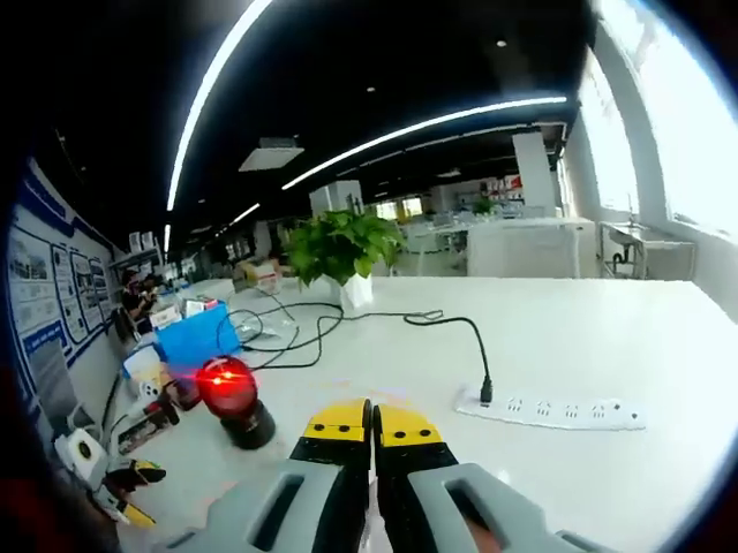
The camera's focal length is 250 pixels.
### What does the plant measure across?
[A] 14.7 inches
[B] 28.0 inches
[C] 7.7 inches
[C]

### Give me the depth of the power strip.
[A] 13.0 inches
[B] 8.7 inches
[B]

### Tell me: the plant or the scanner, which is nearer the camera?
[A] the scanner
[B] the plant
[A]

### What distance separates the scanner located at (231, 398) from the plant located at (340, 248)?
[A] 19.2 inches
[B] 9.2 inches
[A]

